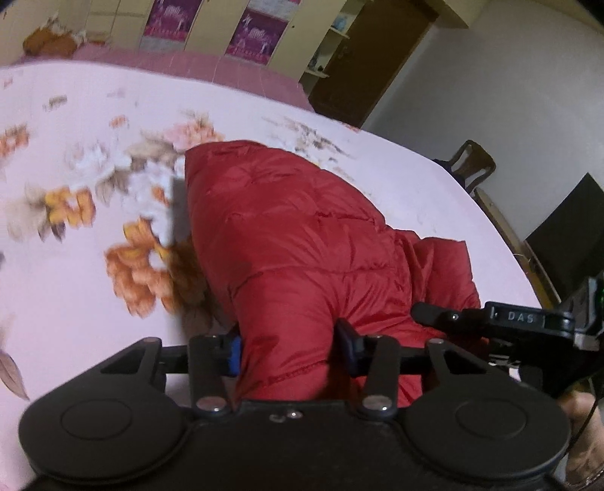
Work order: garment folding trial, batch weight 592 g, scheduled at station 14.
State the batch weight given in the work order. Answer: 592 g
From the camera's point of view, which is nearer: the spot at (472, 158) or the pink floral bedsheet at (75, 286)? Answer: the pink floral bedsheet
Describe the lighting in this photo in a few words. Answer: Soft, somewhat dim indoor light
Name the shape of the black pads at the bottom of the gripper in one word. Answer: Round
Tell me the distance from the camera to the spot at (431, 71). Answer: 2.33 m
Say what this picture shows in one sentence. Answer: A black gripper is at a puffy red garment lying on a pale surface with a floral pattern, in a room with cupboards and a door in the background.
